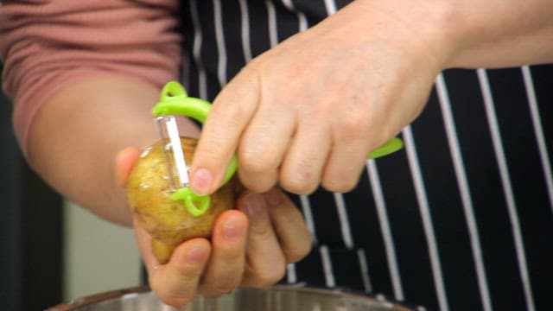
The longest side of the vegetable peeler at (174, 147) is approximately 135 millimeters.
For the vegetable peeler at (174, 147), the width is 64 millimeters.
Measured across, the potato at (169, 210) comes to 61 millimeters.
